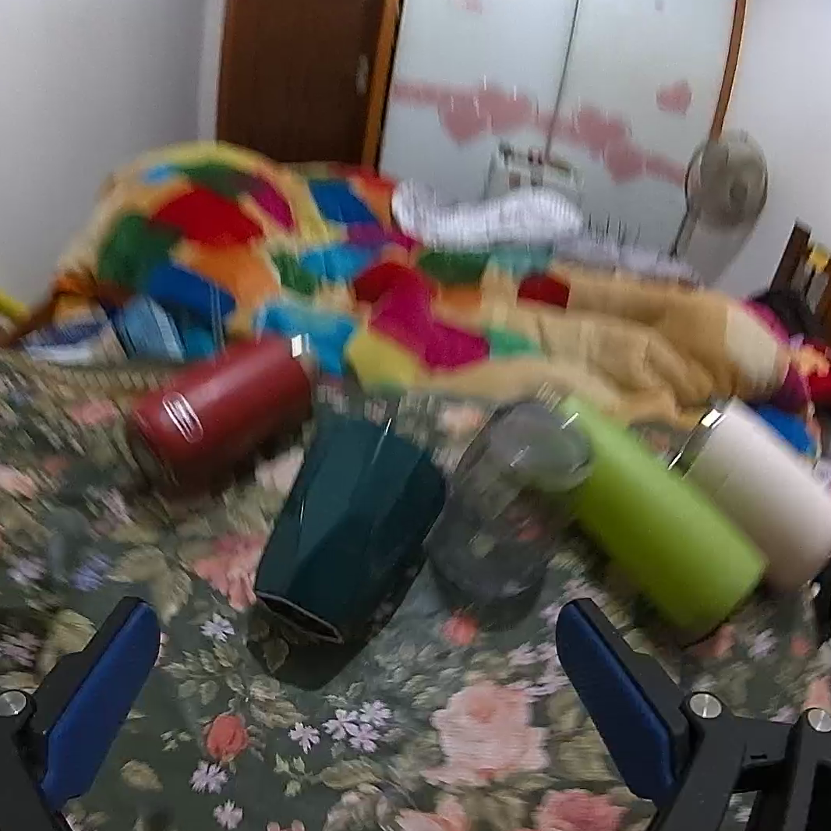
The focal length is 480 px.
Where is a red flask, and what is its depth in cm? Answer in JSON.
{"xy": [223, 412], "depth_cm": 25.3}
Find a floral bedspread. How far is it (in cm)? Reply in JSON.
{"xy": [433, 822], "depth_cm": 16.0}
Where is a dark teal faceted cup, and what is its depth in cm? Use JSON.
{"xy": [352, 542], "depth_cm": 19.4}
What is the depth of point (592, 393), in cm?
55.3
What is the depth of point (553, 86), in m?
1.39
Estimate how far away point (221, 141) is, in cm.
219.4
